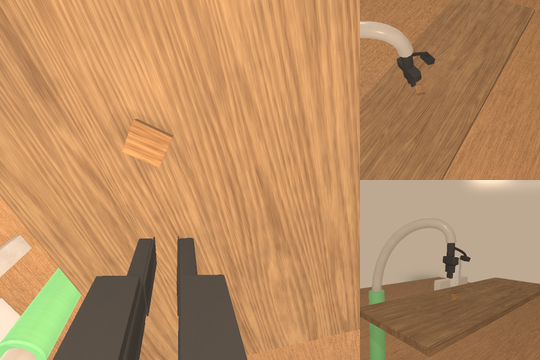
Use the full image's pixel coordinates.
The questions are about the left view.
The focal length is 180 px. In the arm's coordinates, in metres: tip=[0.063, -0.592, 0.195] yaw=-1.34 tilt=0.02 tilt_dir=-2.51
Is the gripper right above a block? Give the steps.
Block: at (146, 143)
Going straight down, the gripper lands at: (173, 180)
Gap right in the picture ≈ -0.026 m
Gap up in the picture ≈ 0.051 m
Picture right, in the arm's axes = (cos(yaw), sin(yaw)) = (cos(-1.34), sin(-1.34)) = (0.229, -0.973)
Picture up, in the arm's axes = (-sin(yaw), cos(yaw)) = (0.973, 0.229)
Move = gap right × picture right + gap up × picture up = -0.026 × (0.229, -0.973) + 0.051 × (0.973, 0.229) = (0.044, 0.037) m
Target = tip + move = (0.063, -0.592) + (0.044, 0.037) = (0.107, -0.555) m
Distance to move = √(0.044² + 0.037²) = 0.057 m
Lined up (within 0.02 m)? 0.057 ≥ 0.02, so no
